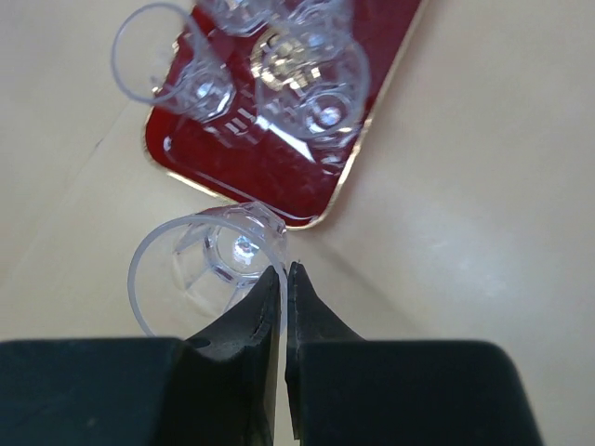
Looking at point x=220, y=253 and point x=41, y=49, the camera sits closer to point x=220, y=253.
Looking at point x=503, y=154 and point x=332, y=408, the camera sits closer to point x=332, y=408.
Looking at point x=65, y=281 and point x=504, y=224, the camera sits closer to point x=504, y=224.
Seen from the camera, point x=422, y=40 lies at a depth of two hundred sixty-two millimetres.
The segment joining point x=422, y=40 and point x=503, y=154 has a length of one hundred millimetres.
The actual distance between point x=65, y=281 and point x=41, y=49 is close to two hundred twenty millimetres.
